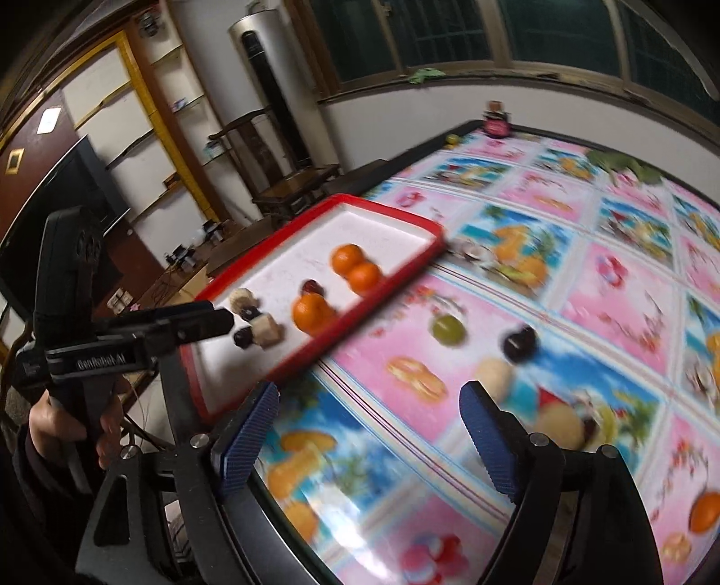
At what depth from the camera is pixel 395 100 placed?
1324 mm

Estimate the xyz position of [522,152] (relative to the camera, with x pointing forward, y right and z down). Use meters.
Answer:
(0.421, 0.306, -0.311)

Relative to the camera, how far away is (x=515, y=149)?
1.433 ft

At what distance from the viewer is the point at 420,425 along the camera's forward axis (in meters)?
0.18

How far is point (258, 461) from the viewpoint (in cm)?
19.1

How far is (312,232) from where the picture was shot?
1.299ft

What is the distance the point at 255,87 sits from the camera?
52.98 inches

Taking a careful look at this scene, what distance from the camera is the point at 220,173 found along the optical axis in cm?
164.7

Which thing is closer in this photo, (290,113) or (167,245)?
(290,113)

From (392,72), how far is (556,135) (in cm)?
137.3

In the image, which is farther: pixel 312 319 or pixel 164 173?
pixel 164 173

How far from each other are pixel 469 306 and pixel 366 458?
0.505 ft

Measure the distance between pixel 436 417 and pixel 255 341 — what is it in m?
0.18

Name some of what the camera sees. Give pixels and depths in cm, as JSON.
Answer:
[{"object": "pink jar", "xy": [496, 122], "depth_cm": 46.3}, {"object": "small yellowish fruit", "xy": [452, 139], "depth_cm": 50.4}, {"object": "dark round fruit", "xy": [519, 344], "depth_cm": 17.7}, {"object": "green fruit", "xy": [447, 329], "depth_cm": 20.9}]

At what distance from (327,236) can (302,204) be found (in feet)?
3.98

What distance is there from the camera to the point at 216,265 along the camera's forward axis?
3.685ft

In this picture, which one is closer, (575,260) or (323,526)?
(323,526)

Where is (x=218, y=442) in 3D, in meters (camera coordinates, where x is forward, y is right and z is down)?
(0.071, -0.047, 0.042)
